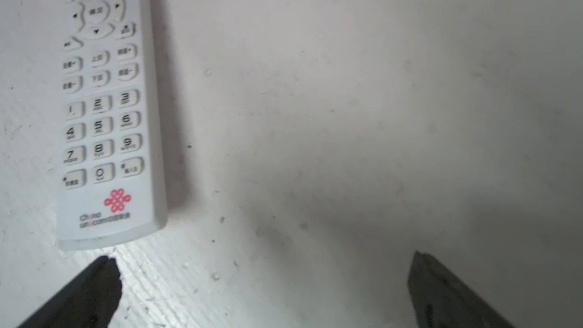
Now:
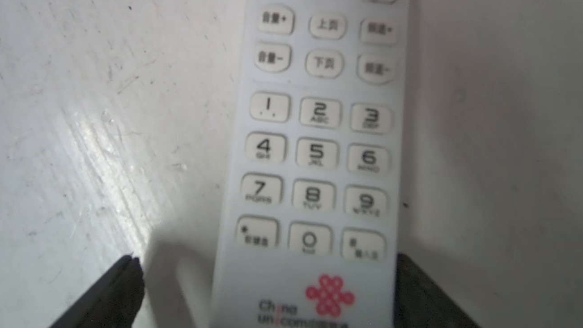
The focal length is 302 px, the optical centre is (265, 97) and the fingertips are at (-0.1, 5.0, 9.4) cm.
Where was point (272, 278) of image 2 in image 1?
[84, 201]
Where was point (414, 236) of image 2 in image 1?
[199, 161]
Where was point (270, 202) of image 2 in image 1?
[77, 160]
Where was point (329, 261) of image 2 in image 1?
[114, 181]
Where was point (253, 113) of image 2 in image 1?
[64, 117]
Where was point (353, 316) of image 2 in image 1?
[131, 206]
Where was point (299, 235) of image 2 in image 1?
[94, 172]
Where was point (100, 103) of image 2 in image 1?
[2, 148]
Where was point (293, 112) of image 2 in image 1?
[86, 109]
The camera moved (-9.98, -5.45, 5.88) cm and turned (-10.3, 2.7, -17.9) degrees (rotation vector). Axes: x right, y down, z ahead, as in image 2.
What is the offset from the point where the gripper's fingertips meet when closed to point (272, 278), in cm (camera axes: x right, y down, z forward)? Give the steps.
Match in image 1: (84, 201)
Lens distortion: small
Without the rotation = (84, 201) rotated by (10.3, -2.7, 17.9) degrees = (54, 84)
Parallax in x = 54 - 272 = -218 px
Pixels from centre = 54 - 265 = -211 px
Depth = (focal length * move right - pixels from centre * move ahead) / parallax = (302 * (-9.98) - (-211) * 5.88) / (-218) = (-3013.96 - (-1240.68)) / (-218) = -1773.28 / (-218) = 8.1 cm
Right of the camera: about 0.2 cm
Down from the camera: about 4.6 cm
From the fingertips = (right, down, depth) - fingertips = (0.2, 4.6, 8.1) - (-0.1, 5.0, 9.4) = (0.3, -0.4, -1.3) cm
Between the fingers? maybe
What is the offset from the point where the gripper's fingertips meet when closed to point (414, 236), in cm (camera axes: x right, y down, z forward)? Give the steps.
Match in image 1: (199, 161)
Lens distortion: small
Without the rotation = (199, 161) rotated by (10.3, -2.7, 17.9) degrees = (177, 82)
Parallax in x = 177 - 414 = -237 px
Pixels from centre = 177 - 265 = -88 px
Depth = (focal length * move right - pixels from centre * move ahead) / parallax = (302 * (-9.98) - (-88) * 5.88) / (-237) = (-3013.96 - (-517.44)) / (-237) = -2496.52 / (-237) = 10.5 cm
Right of the camera: about 5.2 cm
Down from the camera: about 4.5 cm
From the fingertips = (right, down, depth) - fingertips = (5.2, 4.5, 10.5) - (-0.1, 5.0, 9.4) = (5.3, -0.5, 1.1) cm
Between the fingers? no
